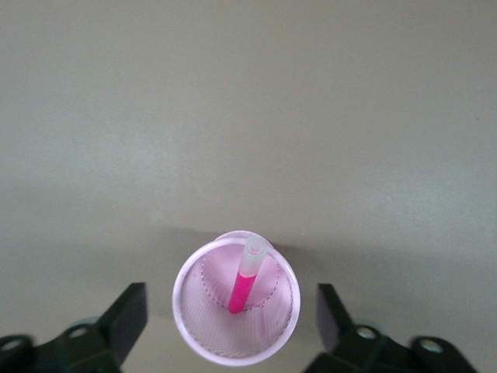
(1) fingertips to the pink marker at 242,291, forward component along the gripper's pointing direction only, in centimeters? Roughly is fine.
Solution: 7 centimeters.
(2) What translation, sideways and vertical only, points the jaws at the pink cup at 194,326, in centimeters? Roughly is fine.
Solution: Left by 3 centimeters, down by 5 centimeters.
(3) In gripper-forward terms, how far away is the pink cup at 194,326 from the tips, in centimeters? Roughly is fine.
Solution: 6 centimeters.
